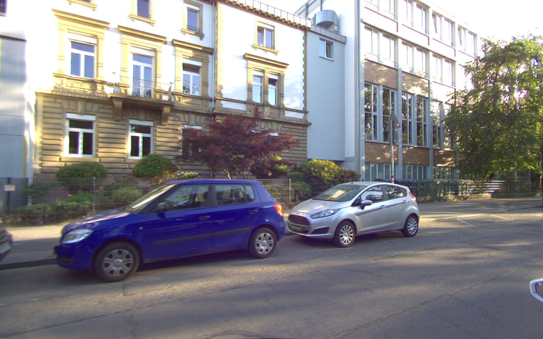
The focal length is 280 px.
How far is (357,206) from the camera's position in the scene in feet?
21.7

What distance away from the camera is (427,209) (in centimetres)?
1352

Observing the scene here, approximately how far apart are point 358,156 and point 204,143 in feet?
43.3

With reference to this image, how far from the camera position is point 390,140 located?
11.0 meters

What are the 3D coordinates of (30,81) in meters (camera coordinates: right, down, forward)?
(-10.83, -3.88, 12.41)

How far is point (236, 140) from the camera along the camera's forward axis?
1197 centimetres

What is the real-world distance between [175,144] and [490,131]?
23946 millimetres

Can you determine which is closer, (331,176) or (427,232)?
(427,232)

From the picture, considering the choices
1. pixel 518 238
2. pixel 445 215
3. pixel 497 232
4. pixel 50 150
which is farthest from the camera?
pixel 50 150

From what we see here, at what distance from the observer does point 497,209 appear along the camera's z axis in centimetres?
1376

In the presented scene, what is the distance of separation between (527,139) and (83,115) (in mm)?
27538

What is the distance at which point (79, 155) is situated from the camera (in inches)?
541

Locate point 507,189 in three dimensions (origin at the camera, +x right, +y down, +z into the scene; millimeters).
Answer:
(20953, 1597, 24914)

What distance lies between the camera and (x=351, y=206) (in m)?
6.55

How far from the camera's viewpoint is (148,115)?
50.2 ft

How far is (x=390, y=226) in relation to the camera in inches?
286

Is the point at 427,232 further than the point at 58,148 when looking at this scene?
No

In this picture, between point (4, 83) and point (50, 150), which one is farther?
point (50, 150)

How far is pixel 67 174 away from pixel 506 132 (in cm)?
2702

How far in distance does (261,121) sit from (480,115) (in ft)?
55.7

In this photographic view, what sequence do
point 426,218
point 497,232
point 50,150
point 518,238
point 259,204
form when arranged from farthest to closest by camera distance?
point 50,150 → point 426,218 → point 497,232 → point 518,238 → point 259,204

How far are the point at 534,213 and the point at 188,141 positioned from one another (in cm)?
1563

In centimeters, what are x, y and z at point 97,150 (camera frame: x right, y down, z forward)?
(-889, -104, 1410)
